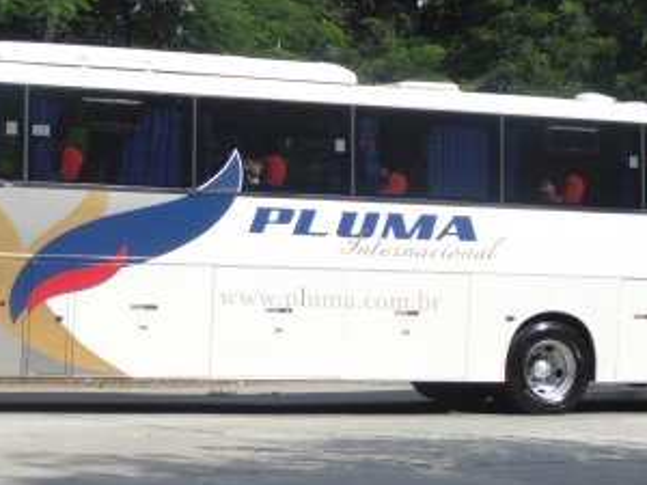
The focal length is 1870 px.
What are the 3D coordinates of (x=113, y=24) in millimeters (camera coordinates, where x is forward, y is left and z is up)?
(27337, 3081, 3198)

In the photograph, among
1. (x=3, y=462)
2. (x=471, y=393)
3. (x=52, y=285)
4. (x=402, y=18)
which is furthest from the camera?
(x=402, y=18)

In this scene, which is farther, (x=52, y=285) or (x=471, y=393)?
(x=471, y=393)

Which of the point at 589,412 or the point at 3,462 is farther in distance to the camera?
the point at 589,412

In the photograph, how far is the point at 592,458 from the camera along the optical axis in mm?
15236

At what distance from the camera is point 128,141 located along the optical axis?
18.6 meters

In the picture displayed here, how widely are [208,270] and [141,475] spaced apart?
6393mm

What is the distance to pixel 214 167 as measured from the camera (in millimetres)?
18944

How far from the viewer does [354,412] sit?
815 inches

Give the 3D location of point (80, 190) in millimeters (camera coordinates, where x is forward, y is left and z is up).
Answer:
(18439, 2402, 514)

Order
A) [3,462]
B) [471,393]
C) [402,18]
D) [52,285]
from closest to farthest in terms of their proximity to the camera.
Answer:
1. [3,462]
2. [52,285]
3. [471,393]
4. [402,18]

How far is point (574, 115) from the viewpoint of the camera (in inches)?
817

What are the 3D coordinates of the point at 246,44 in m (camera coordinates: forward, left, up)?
(26.74, 1.09, 2.84)

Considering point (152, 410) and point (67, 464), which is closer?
point (67, 464)

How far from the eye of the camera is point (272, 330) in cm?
1926

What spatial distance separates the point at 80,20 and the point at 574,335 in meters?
9.69

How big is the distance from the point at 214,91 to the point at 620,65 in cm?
1505

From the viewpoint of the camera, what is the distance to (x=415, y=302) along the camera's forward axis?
19.9m

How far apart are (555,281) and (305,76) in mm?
3579

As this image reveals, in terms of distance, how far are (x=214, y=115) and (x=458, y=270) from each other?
318 centimetres

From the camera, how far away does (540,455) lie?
15.2 m

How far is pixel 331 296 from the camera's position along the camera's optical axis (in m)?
19.4

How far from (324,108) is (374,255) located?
5.31 feet
